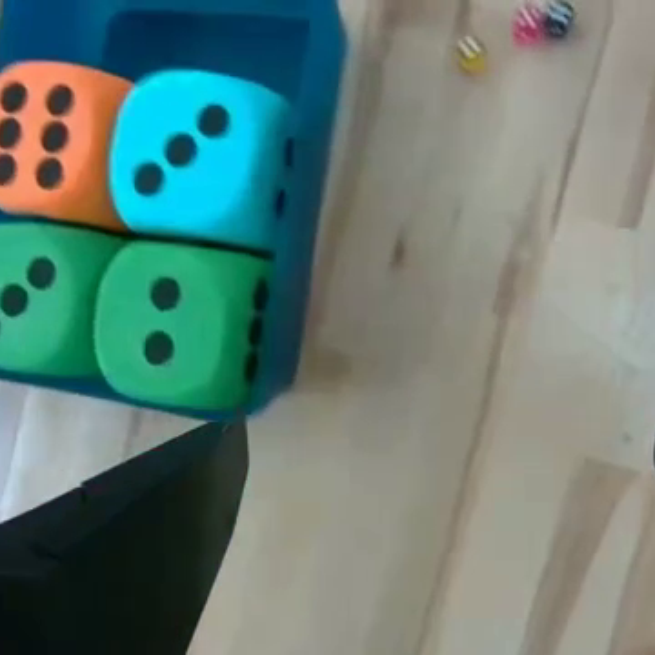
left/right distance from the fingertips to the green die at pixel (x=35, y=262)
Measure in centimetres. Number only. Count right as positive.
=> -20.1
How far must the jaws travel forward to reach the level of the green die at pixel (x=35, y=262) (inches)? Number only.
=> 7.9
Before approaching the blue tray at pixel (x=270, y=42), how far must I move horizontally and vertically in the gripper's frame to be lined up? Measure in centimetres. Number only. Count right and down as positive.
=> [-9.4, -10.1]
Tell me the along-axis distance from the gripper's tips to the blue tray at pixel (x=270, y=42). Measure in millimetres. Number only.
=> 309
